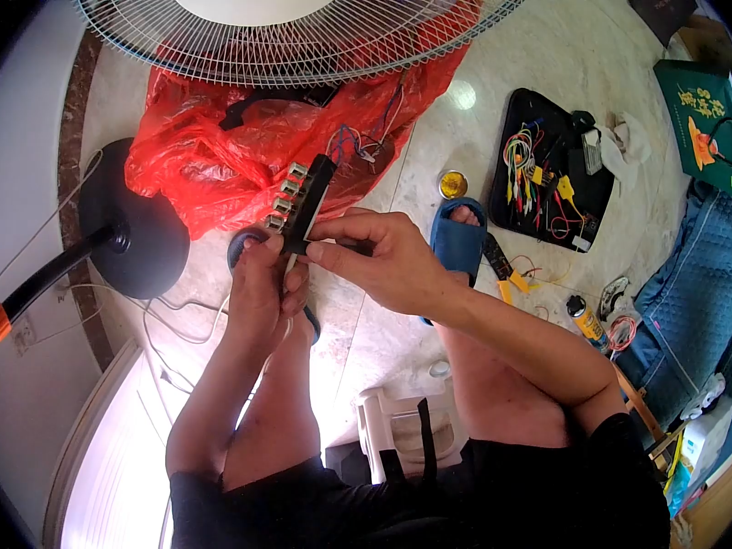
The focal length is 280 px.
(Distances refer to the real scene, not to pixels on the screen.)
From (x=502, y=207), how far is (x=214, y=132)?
0.493m

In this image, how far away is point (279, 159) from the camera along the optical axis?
1.078ft

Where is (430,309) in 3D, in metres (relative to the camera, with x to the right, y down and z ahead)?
(0.052, 0.028, 0.222)

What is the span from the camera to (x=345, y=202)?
411 millimetres

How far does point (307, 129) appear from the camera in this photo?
0.997 ft

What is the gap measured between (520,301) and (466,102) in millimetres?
474

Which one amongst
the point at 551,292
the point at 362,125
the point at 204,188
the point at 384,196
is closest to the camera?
the point at 362,125

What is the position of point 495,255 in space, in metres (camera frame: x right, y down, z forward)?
(0.272, -0.042, 0.547)

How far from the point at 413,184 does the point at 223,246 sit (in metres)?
0.387

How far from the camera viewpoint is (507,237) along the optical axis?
0.531 m

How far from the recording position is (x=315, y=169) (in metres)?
0.221

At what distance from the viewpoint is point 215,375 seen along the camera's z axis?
0.244m

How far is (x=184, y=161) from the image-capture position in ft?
0.961

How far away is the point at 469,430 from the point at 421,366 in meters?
0.400

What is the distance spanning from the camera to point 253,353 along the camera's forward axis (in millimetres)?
249

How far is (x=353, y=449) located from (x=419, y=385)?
15.86 inches

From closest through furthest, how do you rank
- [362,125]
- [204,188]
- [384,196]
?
1. [362,125]
2. [204,188]
3. [384,196]

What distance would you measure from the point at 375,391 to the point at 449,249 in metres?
0.447

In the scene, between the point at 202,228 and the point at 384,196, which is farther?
the point at 384,196

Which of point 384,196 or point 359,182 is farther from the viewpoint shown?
point 384,196

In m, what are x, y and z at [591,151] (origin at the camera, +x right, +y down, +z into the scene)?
(0.483, -0.272, 0.413)

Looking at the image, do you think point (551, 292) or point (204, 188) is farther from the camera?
point (551, 292)

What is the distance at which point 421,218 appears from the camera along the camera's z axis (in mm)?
510
